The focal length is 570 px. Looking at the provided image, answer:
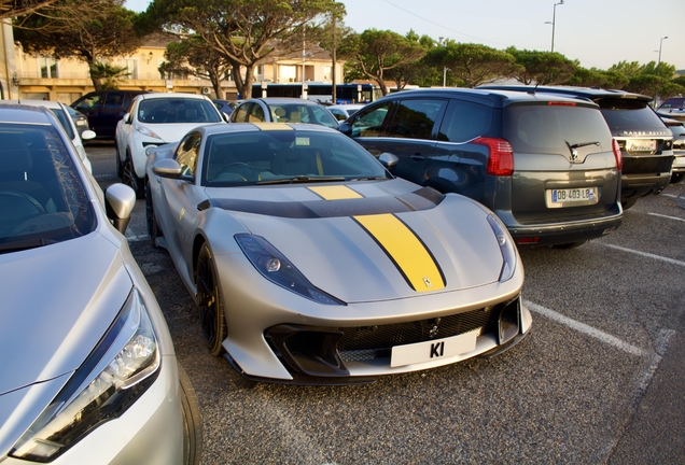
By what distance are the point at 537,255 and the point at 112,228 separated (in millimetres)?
4258

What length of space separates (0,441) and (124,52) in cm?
4395

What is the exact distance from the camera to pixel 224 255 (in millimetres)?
2969

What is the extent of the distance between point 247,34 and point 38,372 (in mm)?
33651

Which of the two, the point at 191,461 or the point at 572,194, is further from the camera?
the point at 572,194

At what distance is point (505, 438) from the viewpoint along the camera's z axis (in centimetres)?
256

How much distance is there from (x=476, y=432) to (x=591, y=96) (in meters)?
5.62

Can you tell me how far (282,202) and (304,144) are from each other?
1036 mm

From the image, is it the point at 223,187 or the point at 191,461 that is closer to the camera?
the point at 191,461

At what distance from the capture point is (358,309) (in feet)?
8.64

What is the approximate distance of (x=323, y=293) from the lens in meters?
2.69

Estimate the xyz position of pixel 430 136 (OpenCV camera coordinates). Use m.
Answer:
(0.85, -0.93, 5.49)

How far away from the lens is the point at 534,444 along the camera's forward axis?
253 centimetres

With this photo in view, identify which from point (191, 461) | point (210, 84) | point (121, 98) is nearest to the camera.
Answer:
point (191, 461)

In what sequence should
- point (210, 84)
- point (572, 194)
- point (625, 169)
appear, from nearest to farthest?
point (572, 194)
point (625, 169)
point (210, 84)

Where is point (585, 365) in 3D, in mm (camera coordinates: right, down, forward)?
(1402, 768, 3273)

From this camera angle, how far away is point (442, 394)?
2910 millimetres

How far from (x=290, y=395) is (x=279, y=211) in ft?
3.48

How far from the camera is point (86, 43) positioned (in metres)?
38.8

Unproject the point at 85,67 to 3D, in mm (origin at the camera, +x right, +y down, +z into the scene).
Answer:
(-26166, -16840, 57781)

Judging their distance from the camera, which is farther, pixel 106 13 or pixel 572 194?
pixel 106 13

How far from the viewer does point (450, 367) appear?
317 centimetres

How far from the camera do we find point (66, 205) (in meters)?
2.54
